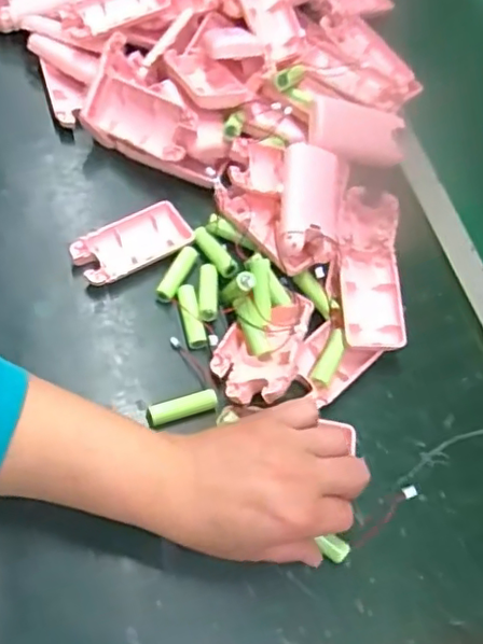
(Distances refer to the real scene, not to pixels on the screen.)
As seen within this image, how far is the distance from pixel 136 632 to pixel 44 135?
16.31 inches

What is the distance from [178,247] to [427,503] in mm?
263

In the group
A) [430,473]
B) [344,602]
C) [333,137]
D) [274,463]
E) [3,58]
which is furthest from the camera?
[3,58]

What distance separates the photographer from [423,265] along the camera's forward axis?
52.7 centimetres

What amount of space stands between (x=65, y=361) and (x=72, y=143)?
0.22 metres

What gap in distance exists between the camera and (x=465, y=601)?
16.36 inches

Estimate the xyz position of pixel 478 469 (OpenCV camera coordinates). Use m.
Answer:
(0.167, 0.107, 0.465)

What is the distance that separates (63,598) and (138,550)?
0.181ft

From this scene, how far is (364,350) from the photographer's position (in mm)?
484

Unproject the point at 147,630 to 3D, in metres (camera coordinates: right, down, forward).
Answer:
(-0.058, 0.189, 0.365)

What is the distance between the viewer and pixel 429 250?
534 millimetres

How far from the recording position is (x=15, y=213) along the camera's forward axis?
50.1 centimetres

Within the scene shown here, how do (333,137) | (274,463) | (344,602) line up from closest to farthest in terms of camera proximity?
(274,463)
(344,602)
(333,137)

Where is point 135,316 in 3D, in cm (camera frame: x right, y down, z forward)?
(-8.3, -0.4, 47.6)

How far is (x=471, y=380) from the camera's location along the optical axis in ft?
1.65

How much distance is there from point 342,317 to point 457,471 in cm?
13.7

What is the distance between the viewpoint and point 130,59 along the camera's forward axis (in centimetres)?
56.5

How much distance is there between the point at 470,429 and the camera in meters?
0.48

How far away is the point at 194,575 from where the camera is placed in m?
0.39

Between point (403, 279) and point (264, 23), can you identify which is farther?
point (264, 23)

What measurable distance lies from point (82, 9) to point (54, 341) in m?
0.32

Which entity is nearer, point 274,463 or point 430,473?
point 274,463

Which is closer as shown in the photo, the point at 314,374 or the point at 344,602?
the point at 344,602
